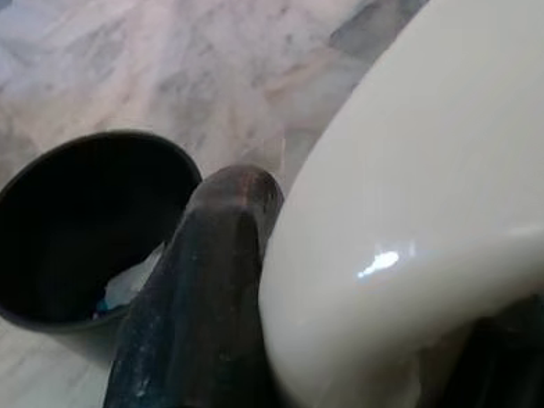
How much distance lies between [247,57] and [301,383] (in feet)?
3.808

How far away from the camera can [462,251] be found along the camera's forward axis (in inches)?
2.49

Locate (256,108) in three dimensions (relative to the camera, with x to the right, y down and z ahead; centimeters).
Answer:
(-3.1, -18.1, 108.3)

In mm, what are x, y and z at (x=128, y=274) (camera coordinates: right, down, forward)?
(-227, 111, 888)

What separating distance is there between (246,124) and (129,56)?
0.377 metres

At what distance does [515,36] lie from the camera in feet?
0.215

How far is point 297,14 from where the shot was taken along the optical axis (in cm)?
123.3

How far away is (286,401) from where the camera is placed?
0.215ft

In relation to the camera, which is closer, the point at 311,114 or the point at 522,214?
the point at 522,214

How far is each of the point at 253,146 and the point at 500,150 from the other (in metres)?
0.970

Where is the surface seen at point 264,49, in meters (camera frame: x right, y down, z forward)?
(-0.017, -0.324, 1.182)

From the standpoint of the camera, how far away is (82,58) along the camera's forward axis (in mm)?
1277

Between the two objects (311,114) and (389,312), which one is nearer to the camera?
(389,312)

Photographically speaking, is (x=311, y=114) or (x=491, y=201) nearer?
(x=491, y=201)

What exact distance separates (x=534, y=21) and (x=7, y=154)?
3.961 feet

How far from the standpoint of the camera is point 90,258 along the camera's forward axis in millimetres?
848

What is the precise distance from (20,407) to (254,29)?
0.855m

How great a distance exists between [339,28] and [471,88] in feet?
3.852

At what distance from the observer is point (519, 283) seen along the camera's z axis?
0.206ft

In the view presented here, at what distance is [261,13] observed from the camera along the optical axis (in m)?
1.259

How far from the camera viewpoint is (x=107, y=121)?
1137 mm
